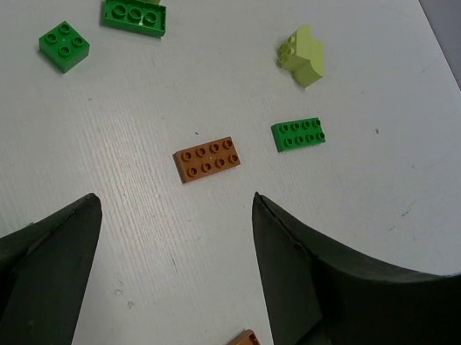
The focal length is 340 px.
> Depth estimate for the orange lego located at (199, 162), please. Use mm.
341
> teleop here, will the orange lego located at (199, 162) fit between the pads at 50mm open?
Yes.
> Jaw opening for the lime brick located at (301, 52)? Use mm.
58
